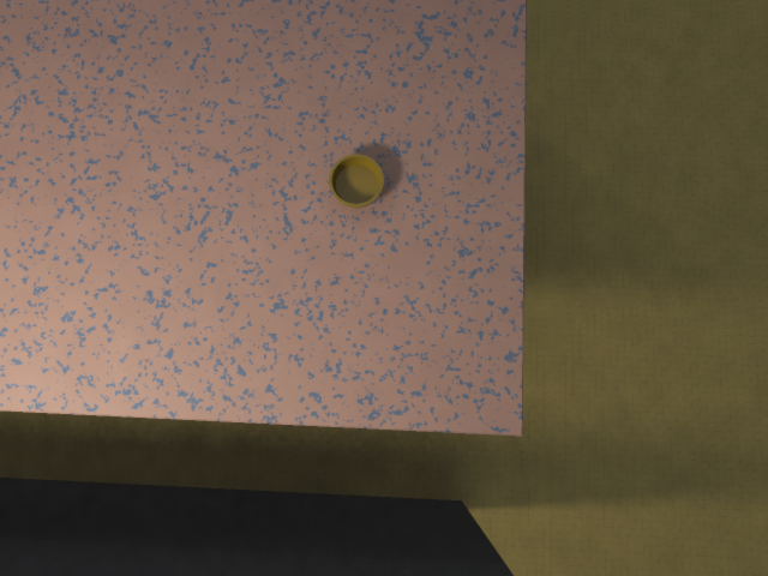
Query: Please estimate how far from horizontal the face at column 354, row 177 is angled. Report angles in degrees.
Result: Roughly 0°.
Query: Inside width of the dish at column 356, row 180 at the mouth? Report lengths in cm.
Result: Roughly 6.5 cm.
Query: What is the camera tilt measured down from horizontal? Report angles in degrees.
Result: Roughly 80°.
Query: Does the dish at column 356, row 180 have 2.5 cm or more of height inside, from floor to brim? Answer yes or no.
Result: No.
